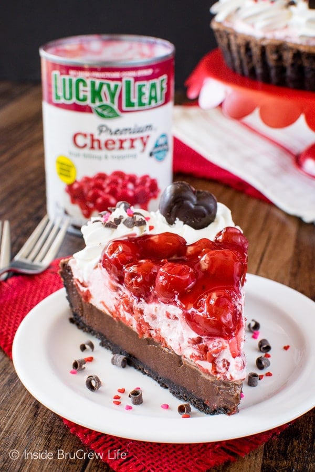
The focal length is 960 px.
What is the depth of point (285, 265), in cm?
57.5
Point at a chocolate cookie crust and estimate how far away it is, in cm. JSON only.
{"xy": [151, 356], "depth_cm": 46.5}
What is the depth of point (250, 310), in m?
0.507
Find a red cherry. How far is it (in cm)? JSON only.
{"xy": [216, 314], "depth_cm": 42.1}
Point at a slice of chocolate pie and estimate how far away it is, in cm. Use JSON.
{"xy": [167, 293], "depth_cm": 43.7}
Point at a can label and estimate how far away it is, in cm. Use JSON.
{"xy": [106, 136], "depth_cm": 57.1}
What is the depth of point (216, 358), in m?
0.430
